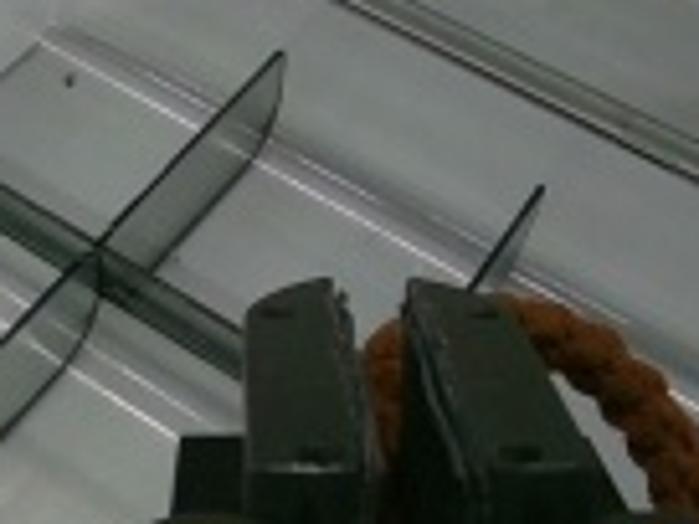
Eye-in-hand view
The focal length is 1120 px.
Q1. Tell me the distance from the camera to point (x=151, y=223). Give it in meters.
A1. Relative to the camera, point (x=151, y=223) sits at a depth of 0.206 meters.

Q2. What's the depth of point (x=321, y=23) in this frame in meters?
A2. Measured from the camera, point (x=321, y=23) is 0.219 meters away.

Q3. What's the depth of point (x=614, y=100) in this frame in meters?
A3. The camera's distance to point (x=614, y=100) comes out to 0.202 meters.

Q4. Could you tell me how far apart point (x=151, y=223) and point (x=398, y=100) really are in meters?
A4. Measured in 3D, the distance from point (x=151, y=223) to point (x=398, y=100) is 0.054 meters.

